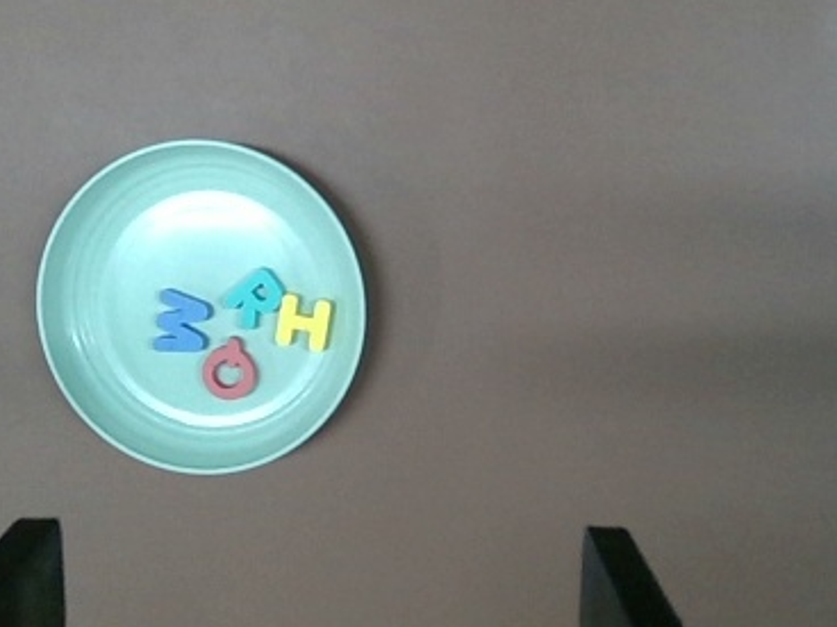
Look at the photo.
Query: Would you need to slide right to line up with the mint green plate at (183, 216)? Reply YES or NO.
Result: NO
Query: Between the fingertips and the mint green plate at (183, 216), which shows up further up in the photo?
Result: The mint green plate at (183, 216) is further up in the photo.
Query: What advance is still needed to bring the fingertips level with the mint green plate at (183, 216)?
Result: 379 millimetres or so.
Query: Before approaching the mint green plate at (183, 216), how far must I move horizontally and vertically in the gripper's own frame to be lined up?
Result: The gripper should go 111 millimetres left and 41 millimetres up.
